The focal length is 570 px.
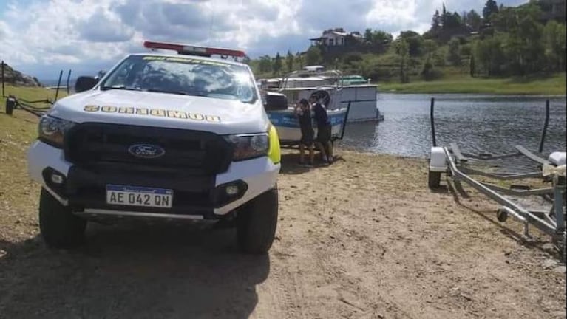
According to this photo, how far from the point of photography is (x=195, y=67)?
233 inches

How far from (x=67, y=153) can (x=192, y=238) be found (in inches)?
72.4

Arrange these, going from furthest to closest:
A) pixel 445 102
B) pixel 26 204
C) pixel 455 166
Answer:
pixel 445 102 > pixel 455 166 > pixel 26 204

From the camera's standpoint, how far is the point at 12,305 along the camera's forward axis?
382 centimetres

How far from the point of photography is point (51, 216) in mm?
4688

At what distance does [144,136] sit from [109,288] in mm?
1144

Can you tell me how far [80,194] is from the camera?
13.4ft

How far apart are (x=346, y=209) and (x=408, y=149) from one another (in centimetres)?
1403

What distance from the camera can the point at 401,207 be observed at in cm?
786

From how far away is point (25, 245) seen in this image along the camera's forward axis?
5.08 metres

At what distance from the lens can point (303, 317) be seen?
3971 mm

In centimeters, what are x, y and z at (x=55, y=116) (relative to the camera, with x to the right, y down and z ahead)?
(-174, -33, 437)

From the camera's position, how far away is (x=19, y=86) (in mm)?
46375

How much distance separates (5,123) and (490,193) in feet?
45.8

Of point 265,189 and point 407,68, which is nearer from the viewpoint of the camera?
point 265,189

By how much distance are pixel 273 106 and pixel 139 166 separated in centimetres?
259

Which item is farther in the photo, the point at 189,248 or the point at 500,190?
the point at 500,190

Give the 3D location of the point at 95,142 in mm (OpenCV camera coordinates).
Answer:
(-1368, -127, 4172)

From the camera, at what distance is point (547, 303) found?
14.4 feet

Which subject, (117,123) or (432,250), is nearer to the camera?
(117,123)

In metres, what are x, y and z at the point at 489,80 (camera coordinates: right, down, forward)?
(1.36, -0.52, 3.76)

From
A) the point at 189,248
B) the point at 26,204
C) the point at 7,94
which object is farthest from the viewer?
the point at 7,94

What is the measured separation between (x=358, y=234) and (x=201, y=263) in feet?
6.75
